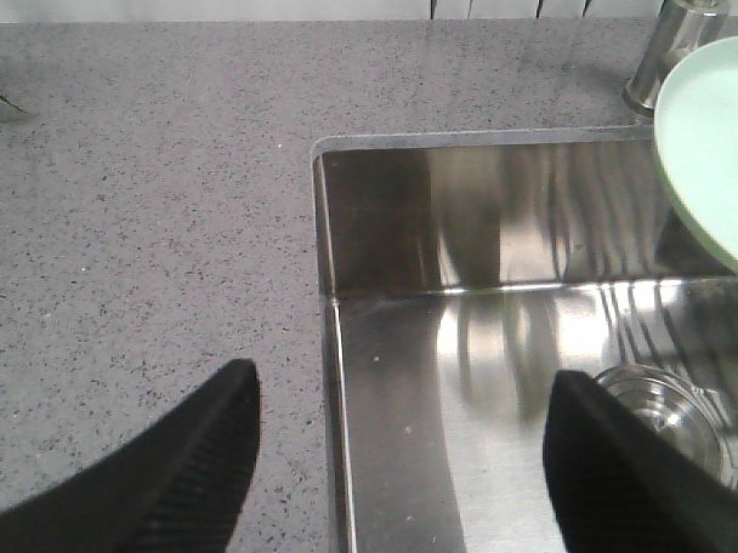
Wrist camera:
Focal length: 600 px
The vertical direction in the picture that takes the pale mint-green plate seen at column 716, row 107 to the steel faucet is up.
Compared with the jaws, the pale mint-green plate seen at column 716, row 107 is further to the right in the image.
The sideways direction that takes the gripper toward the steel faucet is right.
